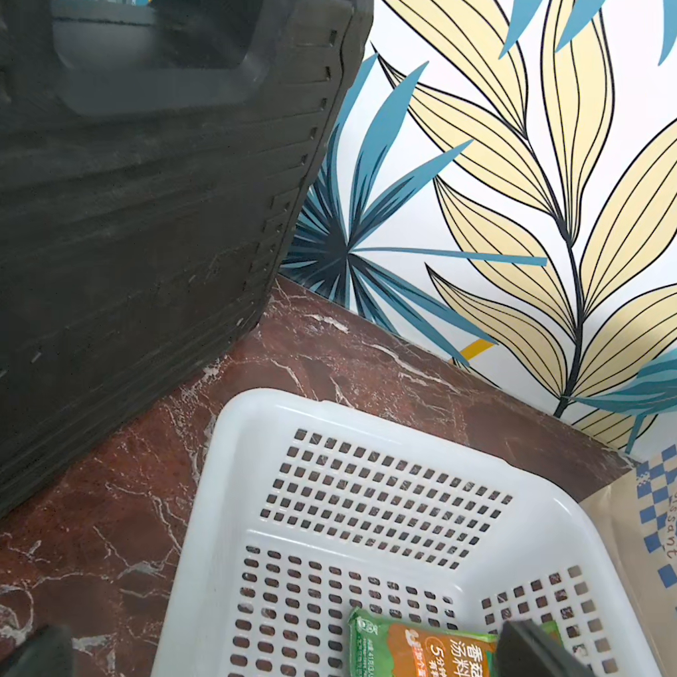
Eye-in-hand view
Measured from the fingertips, the white basket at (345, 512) is 227 millimetres away.
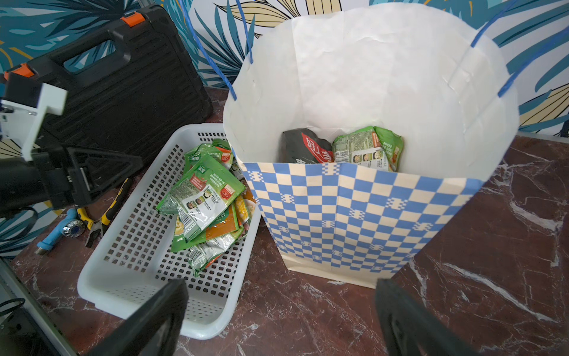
Measured from the fingertips, the bag at (392, 66) is 345 millimetres away.
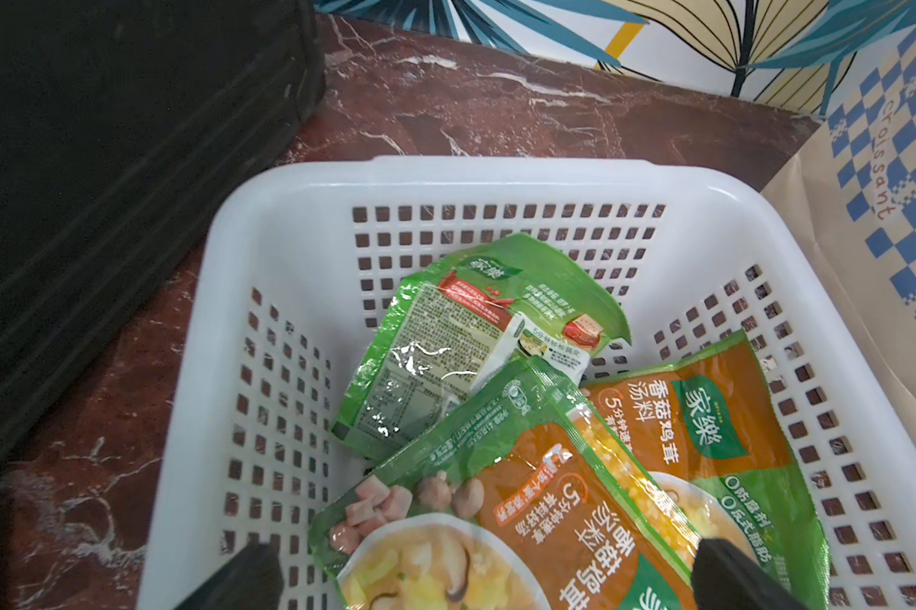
Measured from the fingertips, the black case at (95, 68) is 226 millimetres away.
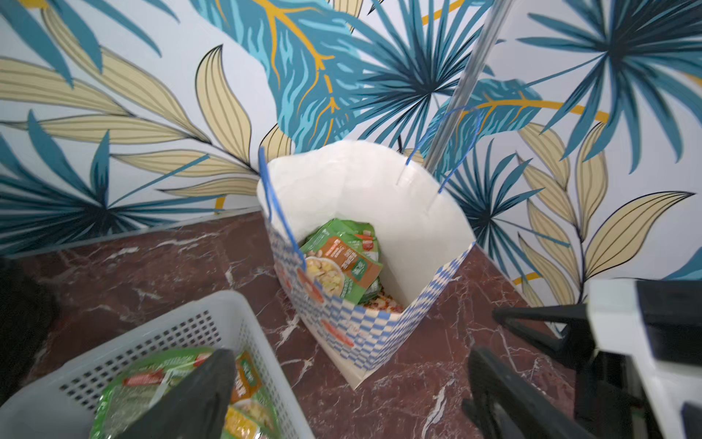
Measured from the fingertips, the packet at (340, 266) is 384 millimetres away.
